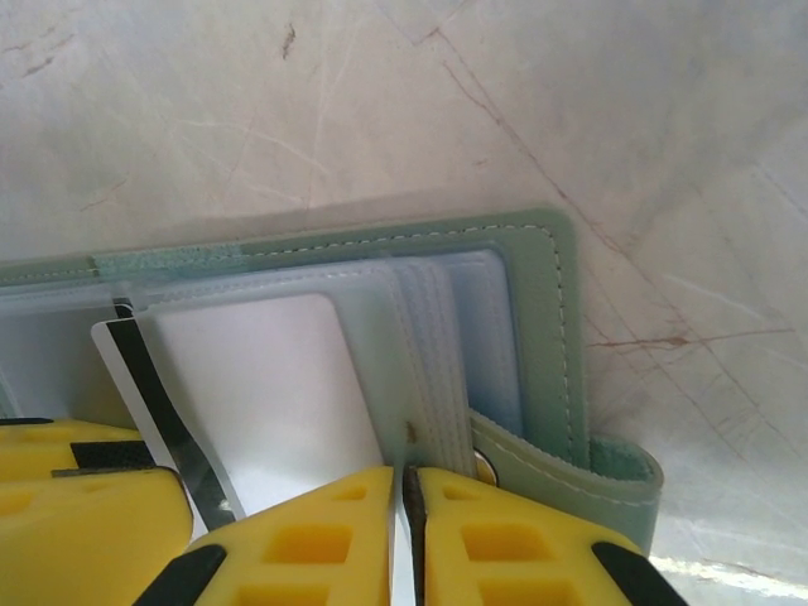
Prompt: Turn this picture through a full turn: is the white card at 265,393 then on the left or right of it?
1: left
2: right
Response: 1

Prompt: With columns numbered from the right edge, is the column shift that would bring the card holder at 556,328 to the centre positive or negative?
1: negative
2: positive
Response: 2

